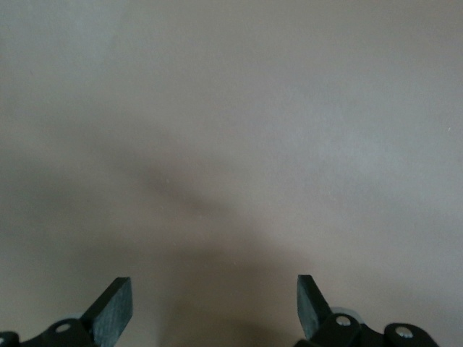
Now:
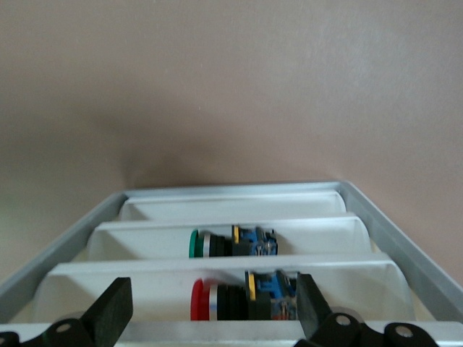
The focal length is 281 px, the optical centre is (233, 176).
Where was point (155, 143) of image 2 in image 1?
[191, 319]
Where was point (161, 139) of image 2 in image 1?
[196, 316]
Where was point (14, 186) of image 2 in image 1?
out of view
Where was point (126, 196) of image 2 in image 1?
out of view
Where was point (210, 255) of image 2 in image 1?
out of view
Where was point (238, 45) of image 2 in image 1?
[265, 251]
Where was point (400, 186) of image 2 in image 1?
out of view
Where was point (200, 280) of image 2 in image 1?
out of view
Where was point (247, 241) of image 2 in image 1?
out of view
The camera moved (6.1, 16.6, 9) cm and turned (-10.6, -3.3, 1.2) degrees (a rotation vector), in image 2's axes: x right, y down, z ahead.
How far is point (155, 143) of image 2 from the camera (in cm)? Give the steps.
Match in image 1: (191, 319)
Lens distortion: small
Without the rotation = (191, 319) rotated by (10.6, 3.3, -1.2) degrees = (212, 258)
Parallax in y = 258 − 143 = 115 px
Pixels from centre = 258 − 176 = 82 px
Depth = (focal length × move down − pixels from centre × move ahead) ÷ parallax = (281 × 16.6 − 82 × 9) ÷ 115 = (4664.6 − 738) ÷ 115 = 3926.6 ÷ 115 = 34.1 cm
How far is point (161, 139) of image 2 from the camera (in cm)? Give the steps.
Match in image 1: (196, 316)
Lens distortion: small
Without the rotation = (196, 316) rotated by (10.6, 3.3, -1.2) degrees = (217, 256)
Parallax in y = 256 − 139 = 117 px
Pixels from centre = 256 − 176 = 80 px
Depth = (focal length × move down − pixels from centre × move ahead) ÷ parallax = (281 × 16.6 − 80 × 9) ÷ 117 = (4664.6 − 720) ÷ 117 = 3944.6 ÷ 117 = 33.7 cm
